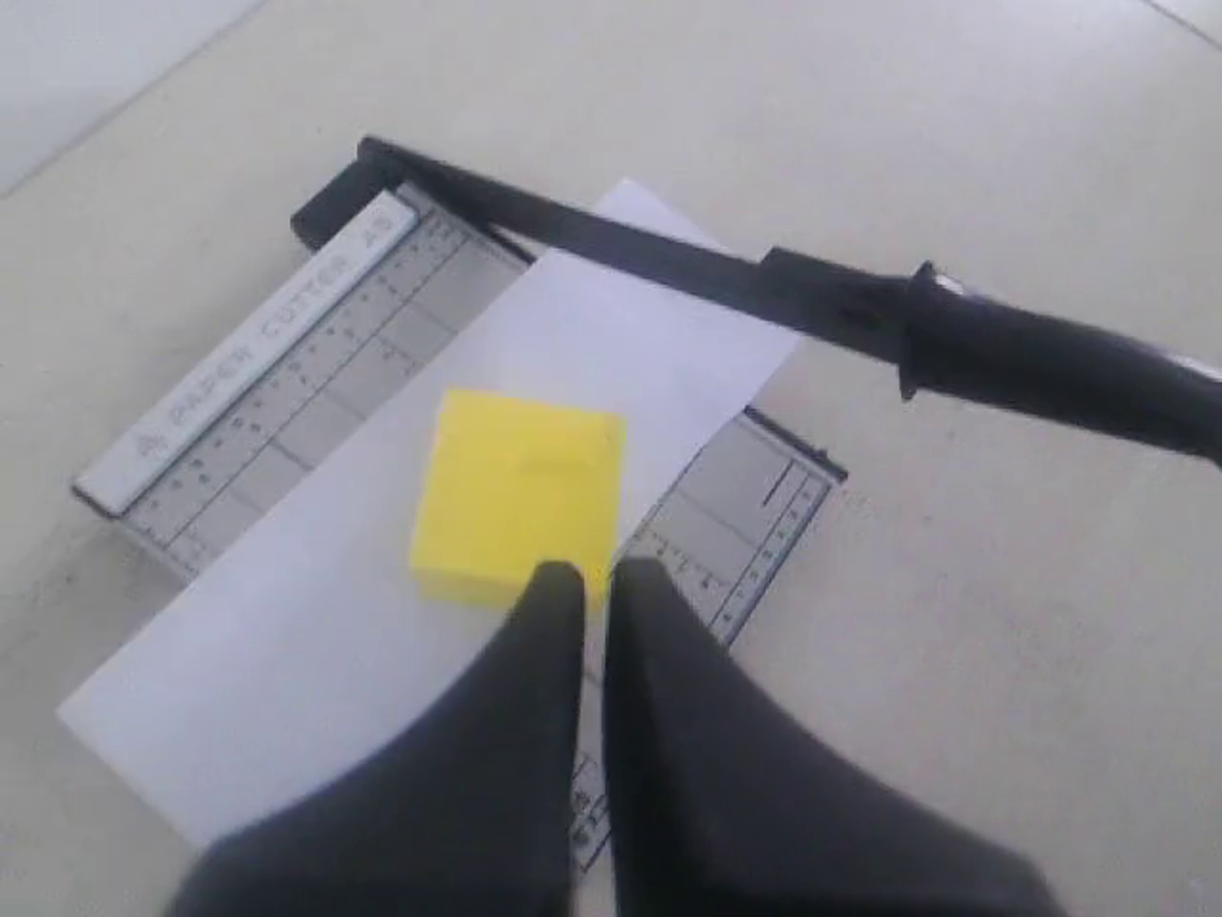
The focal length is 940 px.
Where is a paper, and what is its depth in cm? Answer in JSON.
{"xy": [289, 669], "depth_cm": 31.3}
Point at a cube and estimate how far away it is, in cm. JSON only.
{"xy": [518, 493], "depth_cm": 29.4}
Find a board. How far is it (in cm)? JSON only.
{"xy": [270, 373], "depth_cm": 35.0}
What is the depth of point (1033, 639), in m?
0.388
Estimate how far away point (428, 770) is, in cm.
6.8
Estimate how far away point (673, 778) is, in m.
0.068
